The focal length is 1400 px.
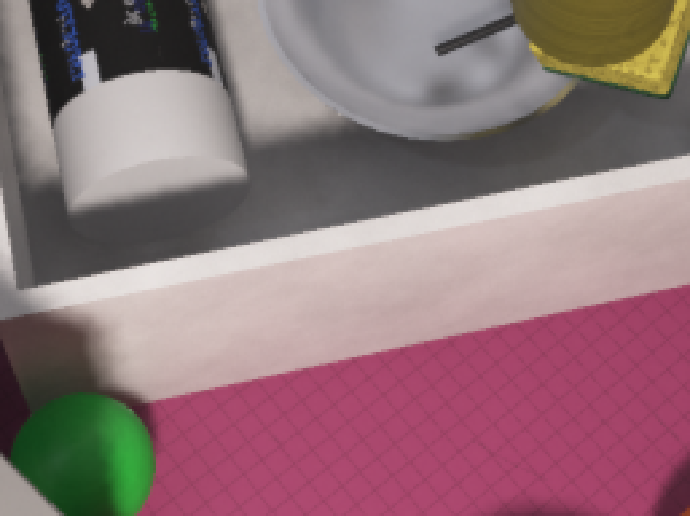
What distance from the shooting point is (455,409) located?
1.942 ft

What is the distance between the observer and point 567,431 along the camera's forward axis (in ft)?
1.943

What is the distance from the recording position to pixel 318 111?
0.640 meters

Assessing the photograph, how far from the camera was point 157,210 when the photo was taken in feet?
1.906

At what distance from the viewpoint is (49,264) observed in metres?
0.600

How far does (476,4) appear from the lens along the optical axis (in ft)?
2.185

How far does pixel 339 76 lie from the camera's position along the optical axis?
0.639m

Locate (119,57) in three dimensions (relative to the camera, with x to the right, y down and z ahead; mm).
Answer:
(-91, -80, 557)

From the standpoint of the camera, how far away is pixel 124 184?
0.551 metres

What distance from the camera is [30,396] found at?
541 millimetres
